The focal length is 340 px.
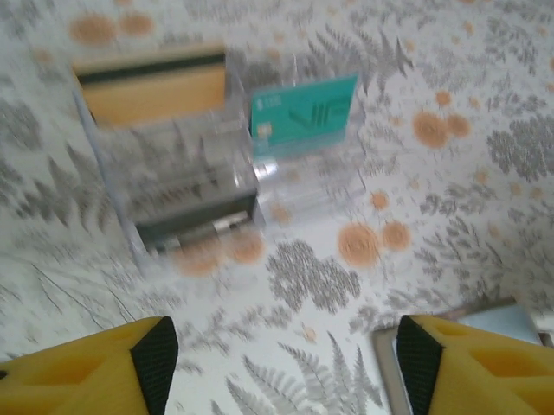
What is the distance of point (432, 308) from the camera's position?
1.019ft

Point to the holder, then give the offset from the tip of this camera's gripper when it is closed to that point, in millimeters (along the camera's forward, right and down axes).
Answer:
(303, 177), offset (229, 21, -63)

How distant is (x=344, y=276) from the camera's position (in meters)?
0.30

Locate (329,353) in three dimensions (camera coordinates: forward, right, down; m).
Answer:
(0.275, 0.040, 0.119)

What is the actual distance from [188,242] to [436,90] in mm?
343

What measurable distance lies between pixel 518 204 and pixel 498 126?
0.337 ft

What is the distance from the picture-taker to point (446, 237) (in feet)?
1.11

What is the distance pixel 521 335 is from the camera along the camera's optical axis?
0.30 metres

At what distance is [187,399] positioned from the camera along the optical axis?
0.789 ft

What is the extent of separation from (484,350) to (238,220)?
224mm

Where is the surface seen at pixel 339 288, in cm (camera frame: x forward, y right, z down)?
(29.6, 5.2, 7.0)

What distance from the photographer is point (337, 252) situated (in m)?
0.31

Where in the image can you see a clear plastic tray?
(190, 199)

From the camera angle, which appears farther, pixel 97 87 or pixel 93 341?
pixel 97 87

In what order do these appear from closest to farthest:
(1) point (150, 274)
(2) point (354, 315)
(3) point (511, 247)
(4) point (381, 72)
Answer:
1. (1) point (150, 274)
2. (2) point (354, 315)
3. (3) point (511, 247)
4. (4) point (381, 72)

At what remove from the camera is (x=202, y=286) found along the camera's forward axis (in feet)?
0.88

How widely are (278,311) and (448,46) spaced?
1.342 ft

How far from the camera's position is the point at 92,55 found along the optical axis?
1.027 ft

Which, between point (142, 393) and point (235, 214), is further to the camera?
point (235, 214)
